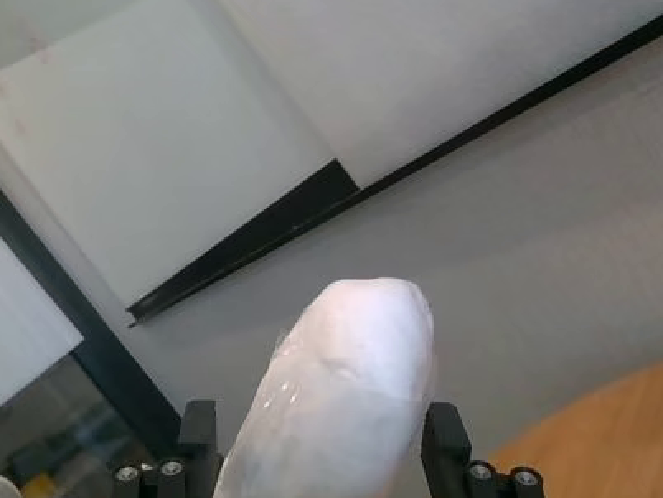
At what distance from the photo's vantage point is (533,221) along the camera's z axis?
2.041 ft

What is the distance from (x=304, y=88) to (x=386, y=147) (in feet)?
0.365

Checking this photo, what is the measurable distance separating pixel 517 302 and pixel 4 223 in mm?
2002

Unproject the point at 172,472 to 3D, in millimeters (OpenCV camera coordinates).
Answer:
(-35, 48, 138)

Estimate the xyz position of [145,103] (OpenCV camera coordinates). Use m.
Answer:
(-0.302, -0.238, 1.039)

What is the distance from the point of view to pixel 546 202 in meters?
0.598

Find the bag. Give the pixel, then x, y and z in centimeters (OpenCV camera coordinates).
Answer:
(335, 406), at (0.1, 3.3, 13.8)

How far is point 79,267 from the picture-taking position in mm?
2059

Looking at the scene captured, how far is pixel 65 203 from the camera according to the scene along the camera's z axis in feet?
5.721

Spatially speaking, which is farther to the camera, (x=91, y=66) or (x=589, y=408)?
(x=91, y=66)

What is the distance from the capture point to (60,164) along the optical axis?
1564 millimetres

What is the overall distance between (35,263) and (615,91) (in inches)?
83.60

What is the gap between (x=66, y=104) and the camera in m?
1.285

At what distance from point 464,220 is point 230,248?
1.787ft

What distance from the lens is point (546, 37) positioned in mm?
478

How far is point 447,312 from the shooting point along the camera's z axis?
2.645 feet

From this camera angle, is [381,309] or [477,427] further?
[477,427]

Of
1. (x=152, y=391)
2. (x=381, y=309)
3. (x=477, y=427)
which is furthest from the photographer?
(x=152, y=391)
